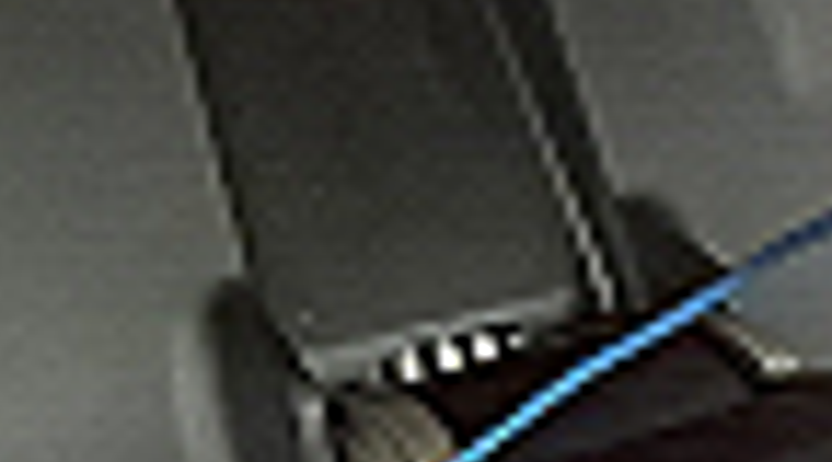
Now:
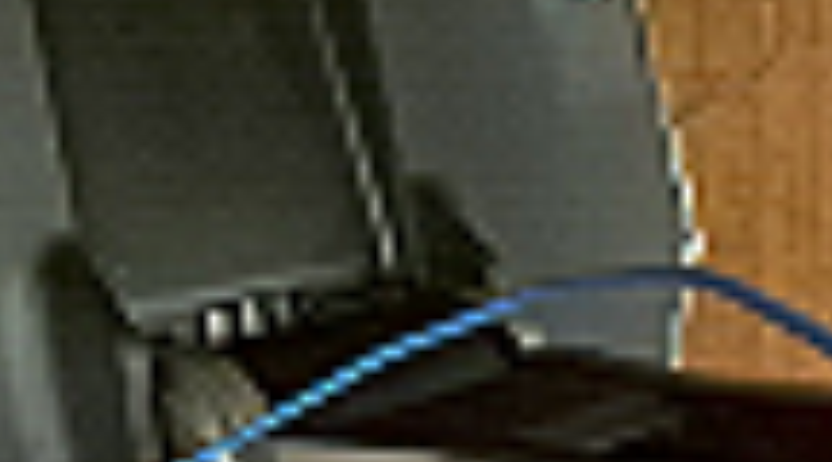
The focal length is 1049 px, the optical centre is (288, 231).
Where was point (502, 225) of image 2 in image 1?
[739, 245]
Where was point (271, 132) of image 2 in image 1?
[456, 160]
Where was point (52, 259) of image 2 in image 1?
[220, 307]
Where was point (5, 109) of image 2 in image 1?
[166, 153]
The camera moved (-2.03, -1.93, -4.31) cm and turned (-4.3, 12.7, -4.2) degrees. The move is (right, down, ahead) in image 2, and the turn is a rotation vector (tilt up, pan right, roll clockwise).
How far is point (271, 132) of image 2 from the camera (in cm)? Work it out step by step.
Match in image 1: (456, 160)
Lens distortion: small
Without the rotation = (456, 160) rotated by (4.3, -12.7, 4.2) degrees = (230, 85)
Shift in y = 85 - 132 = -47 px
Pixels from centre = 85 - 231 = -146 px
Depth = (focal length * move down - pixels from centre * move ahead) / shift = (1049 * (-1.93) - (-146) * (-4.31)) / (-47) = (-2024.57 - 629.26) / (-47) = -2653.83 / (-47) = 56.5 cm
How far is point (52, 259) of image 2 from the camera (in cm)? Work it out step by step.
Match in image 1: (220, 307)
Lens distortion: small
Without the rotation = (220, 307) rotated by (4.3, -12.7, 4.2) degrees = (-23, 215)
Shift in x = -23 - 52 = -75 px
Pixels from centre = -23 - 288 = -311 px
Depth = (focal length * move right - pixels from centre * move ahead) / shift = (1049 * (-2.03) - (-311) * (-4.31)) / (-75) = (-2129.47 - 1340.41) / (-75) = -3469.88 / (-75) = 46.3 cm
